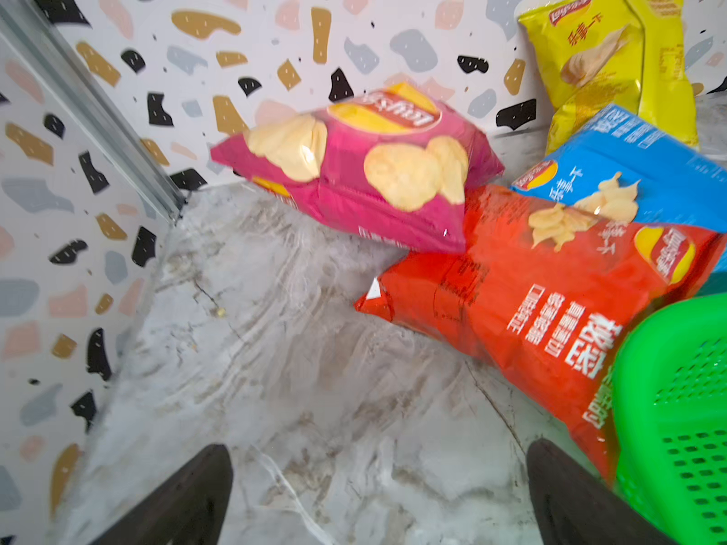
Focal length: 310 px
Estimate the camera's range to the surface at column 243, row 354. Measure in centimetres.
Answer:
roughly 28.4 cm
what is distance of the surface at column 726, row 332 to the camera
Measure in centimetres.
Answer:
roughly 14.1 cm
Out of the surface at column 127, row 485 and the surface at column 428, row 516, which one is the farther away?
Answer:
the surface at column 127, row 485
